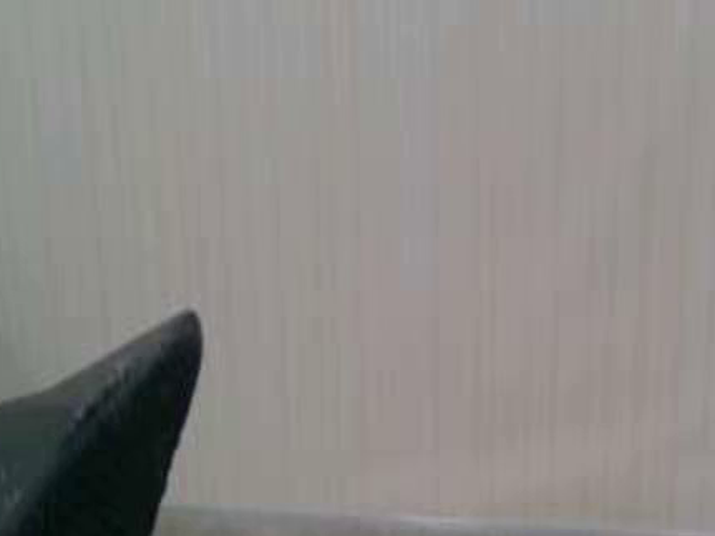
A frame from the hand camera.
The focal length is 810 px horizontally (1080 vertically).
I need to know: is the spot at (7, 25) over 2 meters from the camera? Nope
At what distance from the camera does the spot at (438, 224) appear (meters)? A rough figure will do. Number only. 0.95
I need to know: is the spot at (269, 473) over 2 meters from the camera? Nope
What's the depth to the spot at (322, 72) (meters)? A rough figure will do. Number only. 0.95
